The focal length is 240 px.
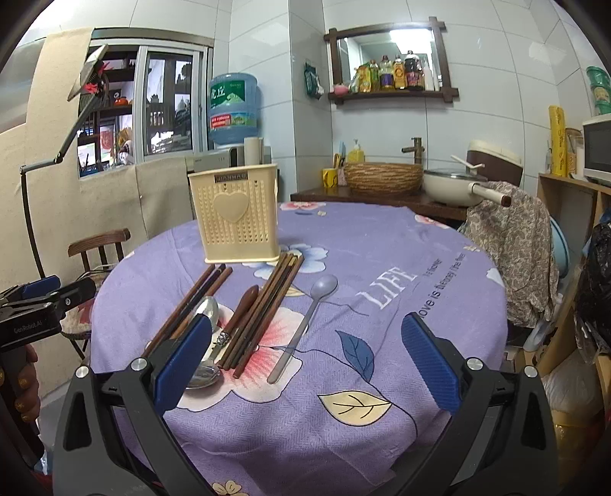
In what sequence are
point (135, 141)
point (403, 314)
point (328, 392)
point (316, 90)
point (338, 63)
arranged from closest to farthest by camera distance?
point (328, 392)
point (403, 314)
point (135, 141)
point (316, 90)
point (338, 63)

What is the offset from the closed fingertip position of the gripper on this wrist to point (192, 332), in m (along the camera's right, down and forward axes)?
(-0.047, -0.001, -0.045)

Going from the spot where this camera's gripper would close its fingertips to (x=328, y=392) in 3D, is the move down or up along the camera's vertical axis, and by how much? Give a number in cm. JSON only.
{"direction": "down", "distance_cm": 7.0}

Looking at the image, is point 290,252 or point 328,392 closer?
point 328,392

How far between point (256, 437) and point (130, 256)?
0.492 m

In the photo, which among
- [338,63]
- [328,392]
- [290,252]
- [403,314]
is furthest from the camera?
[338,63]

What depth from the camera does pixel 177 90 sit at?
101.4 centimetres

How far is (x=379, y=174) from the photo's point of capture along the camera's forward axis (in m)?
0.892

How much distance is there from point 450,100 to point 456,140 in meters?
0.224

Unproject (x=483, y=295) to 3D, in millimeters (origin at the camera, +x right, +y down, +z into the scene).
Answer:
(237, 66, 242)

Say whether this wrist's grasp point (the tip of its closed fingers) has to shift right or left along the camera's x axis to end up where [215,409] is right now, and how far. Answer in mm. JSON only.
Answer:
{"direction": "left", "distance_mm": 67}

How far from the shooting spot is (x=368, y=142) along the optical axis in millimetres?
1268

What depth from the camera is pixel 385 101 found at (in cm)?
111.8

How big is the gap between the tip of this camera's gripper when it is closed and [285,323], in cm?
11.9

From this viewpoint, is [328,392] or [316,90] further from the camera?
[316,90]

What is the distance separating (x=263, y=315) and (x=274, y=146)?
43.34 inches

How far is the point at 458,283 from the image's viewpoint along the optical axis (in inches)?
10.90

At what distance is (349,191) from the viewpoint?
3.577 feet

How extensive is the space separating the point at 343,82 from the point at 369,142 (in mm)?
441

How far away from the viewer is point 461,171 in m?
0.731

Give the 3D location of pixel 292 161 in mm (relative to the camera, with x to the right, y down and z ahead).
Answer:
(-65, -429, 1139)

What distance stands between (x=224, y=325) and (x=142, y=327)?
10.9 centimetres

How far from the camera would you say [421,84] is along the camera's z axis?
0.884 m

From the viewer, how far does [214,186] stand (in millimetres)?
337

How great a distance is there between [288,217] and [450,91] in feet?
3.647

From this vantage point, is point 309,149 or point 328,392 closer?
point 328,392

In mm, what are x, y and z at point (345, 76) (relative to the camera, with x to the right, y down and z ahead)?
(255, -1078, 1186)
